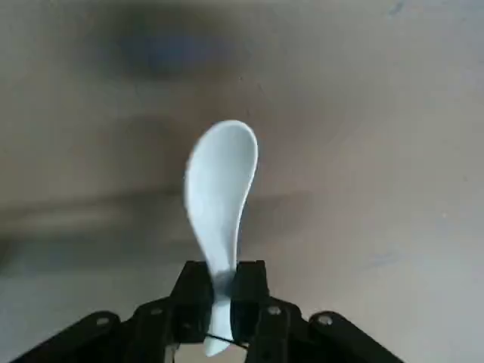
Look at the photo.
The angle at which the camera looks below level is 58°.
